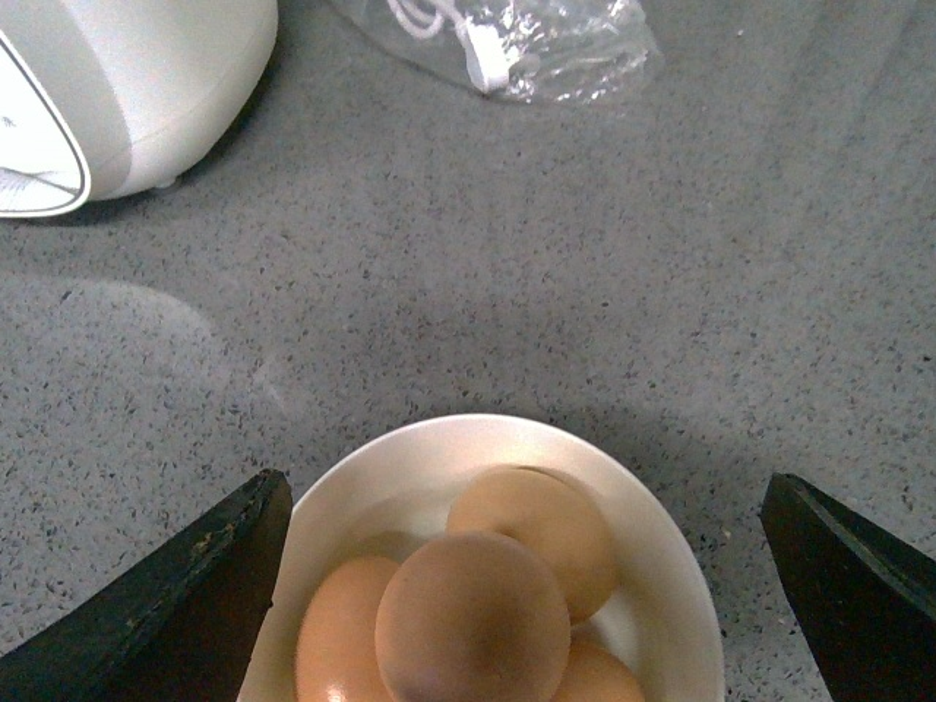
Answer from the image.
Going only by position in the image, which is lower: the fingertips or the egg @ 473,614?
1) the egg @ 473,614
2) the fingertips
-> 1) the egg @ 473,614
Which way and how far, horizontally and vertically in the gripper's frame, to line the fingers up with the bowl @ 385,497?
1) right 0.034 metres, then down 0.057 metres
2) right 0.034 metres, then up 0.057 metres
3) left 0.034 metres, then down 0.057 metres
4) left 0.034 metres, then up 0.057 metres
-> 3) left 0.034 metres, then down 0.057 metres
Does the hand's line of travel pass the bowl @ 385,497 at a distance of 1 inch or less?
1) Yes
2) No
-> 2) No
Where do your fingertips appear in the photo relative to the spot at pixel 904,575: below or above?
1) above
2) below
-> 1) above
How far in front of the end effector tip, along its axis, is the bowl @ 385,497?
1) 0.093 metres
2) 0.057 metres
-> 2) 0.057 metres
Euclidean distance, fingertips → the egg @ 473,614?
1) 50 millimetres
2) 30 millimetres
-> 2) 30 millimetres
